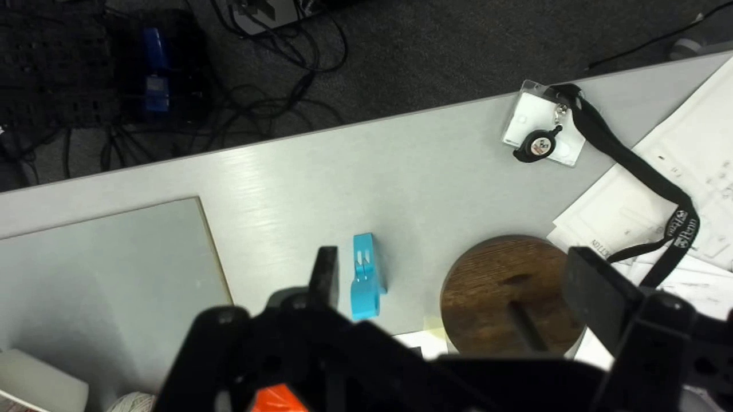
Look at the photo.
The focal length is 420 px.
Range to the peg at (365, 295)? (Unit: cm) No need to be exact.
Approx. 39 cm.
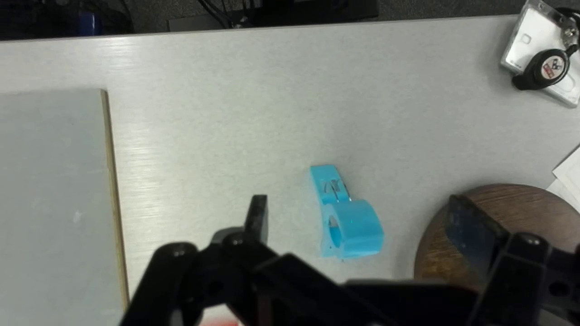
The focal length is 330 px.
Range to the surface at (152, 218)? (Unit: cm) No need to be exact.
Approx. 28 cm.
